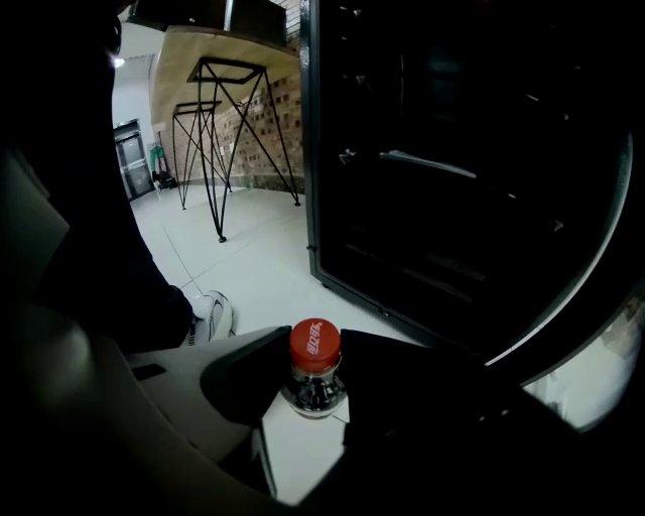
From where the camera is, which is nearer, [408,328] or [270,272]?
[408,328]

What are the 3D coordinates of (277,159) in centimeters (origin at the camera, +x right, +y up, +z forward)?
(-31.7, 68.6, 96.6)

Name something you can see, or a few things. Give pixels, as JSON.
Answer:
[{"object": "soda bottle", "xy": [314, 348]}]

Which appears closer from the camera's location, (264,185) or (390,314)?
(390,314)

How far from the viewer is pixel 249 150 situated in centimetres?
106.0

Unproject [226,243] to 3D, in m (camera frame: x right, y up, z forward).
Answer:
(-0.366, 0.045, 0.526)

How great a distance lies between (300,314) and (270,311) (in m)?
0.066

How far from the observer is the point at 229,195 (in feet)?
3.737

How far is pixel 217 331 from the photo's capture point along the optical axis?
224mm

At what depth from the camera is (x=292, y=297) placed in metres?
0.333

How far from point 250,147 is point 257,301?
4.276ft

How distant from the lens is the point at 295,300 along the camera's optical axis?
32.6 centimetres

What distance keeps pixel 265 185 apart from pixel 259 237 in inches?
32.19

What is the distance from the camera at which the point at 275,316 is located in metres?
0.293

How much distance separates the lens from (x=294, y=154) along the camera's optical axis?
872mm

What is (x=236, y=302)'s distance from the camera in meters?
0.319

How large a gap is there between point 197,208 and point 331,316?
1260mm

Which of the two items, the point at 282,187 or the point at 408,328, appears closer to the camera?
the point at 408,328
